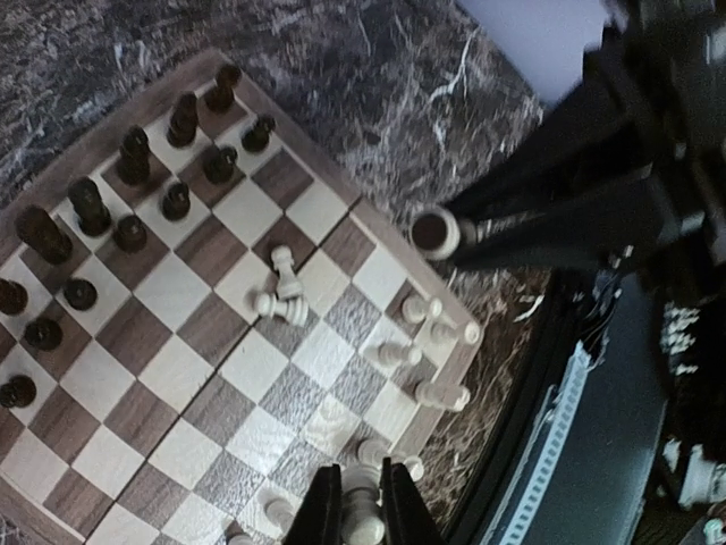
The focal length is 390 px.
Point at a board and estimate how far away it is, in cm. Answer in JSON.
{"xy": [185, 409], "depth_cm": 17.8}
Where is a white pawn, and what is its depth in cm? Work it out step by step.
Position in the image: (288, 286)
Edges: (276, 248), (292, 298)
Apparent span = √((292 - 276)² + (298 - 248)²) = 52 px
Real span ≈ 2.9 cm
Depth = focal length × real span / apparent span = 390 × 2.9 / 52 = 21.8 cm
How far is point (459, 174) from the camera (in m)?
0.339
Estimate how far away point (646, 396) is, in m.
0.505
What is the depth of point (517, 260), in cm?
12.6
